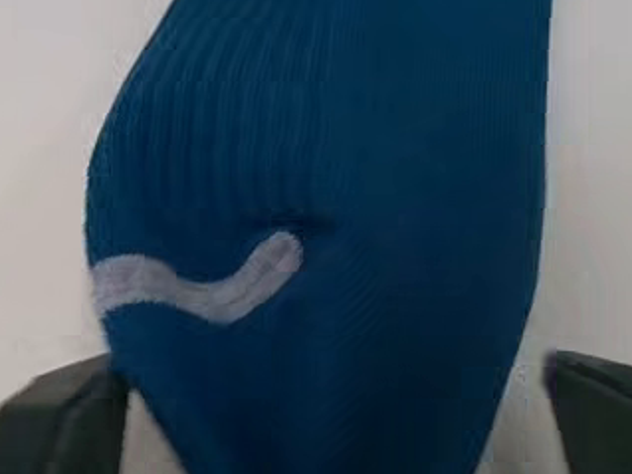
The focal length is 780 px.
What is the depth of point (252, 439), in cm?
9.0
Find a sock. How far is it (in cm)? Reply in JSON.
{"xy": [317, 183], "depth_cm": 11.0}
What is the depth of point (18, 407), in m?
0.075
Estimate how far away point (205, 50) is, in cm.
12.2
